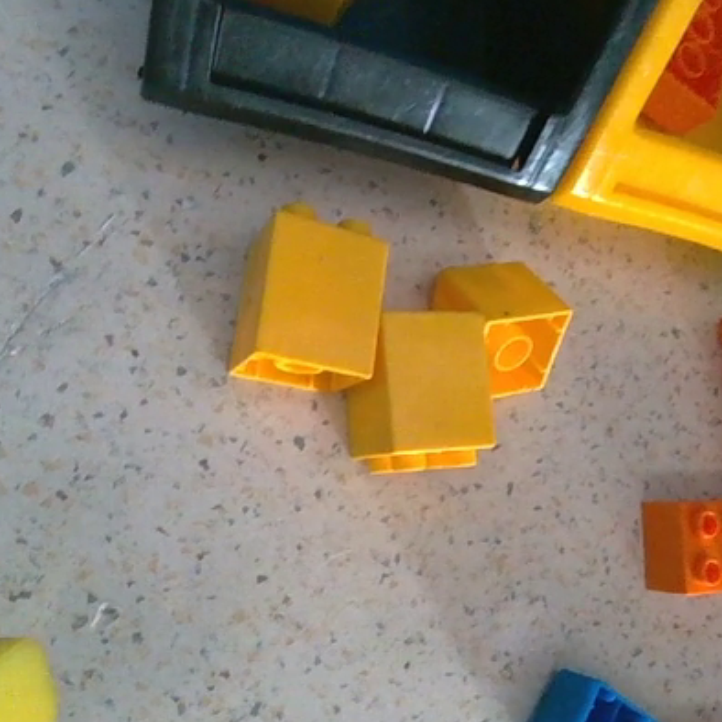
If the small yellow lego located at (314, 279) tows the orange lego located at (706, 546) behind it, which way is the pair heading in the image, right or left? left
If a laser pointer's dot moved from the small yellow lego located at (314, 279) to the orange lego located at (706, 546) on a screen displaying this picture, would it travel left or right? right
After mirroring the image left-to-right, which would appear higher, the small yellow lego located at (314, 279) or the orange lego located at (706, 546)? the small yellow lego
